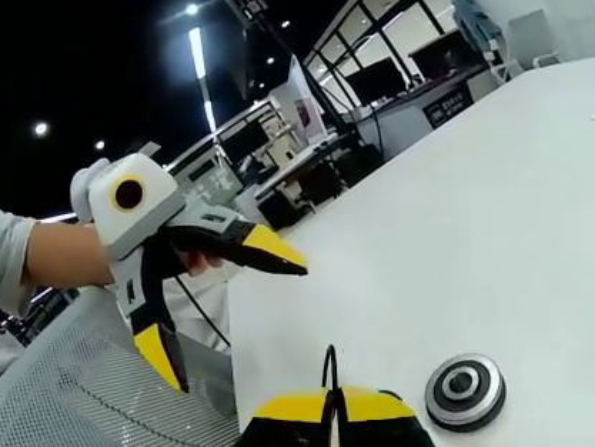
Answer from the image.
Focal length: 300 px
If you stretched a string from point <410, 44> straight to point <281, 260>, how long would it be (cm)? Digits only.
413.3
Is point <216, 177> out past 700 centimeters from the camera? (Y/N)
N
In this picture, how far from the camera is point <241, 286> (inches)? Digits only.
21.2
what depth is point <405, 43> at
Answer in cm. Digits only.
329.9
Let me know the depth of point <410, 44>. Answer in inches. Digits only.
128.2
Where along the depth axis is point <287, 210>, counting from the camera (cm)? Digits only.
349.5
